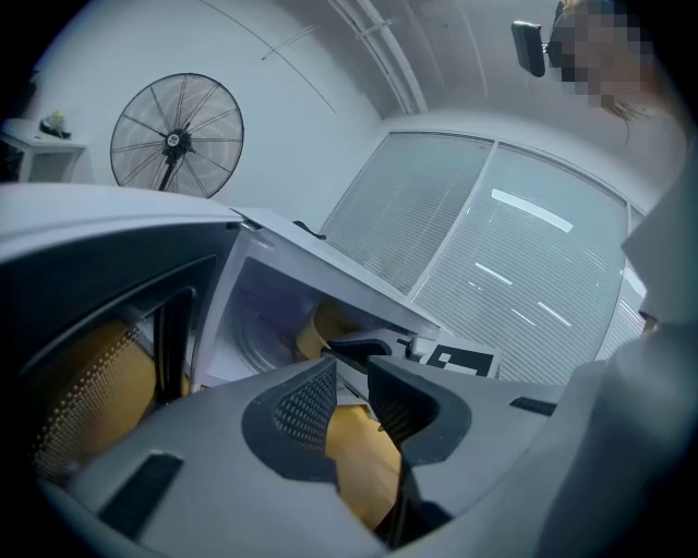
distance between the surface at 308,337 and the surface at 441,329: 238 mm
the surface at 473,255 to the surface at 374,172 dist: 1166 mm
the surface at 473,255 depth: 790 mm
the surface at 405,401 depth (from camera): 64 mm
